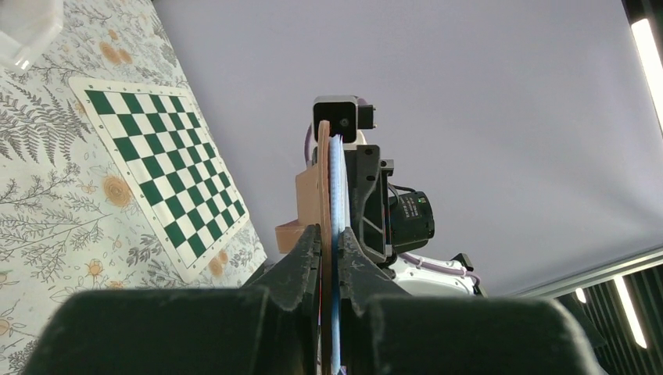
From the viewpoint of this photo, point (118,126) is 50.3 cm away.
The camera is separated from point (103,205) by 42.1 cm.
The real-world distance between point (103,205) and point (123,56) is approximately 31.6 cm.
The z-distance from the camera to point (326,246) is 11.9 cm.
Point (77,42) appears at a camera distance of 49.2 cm.
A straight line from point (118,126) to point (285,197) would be 42.2 cm long.
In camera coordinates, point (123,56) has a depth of 58.7 cm.
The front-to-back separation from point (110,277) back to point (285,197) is 46.5 cm.
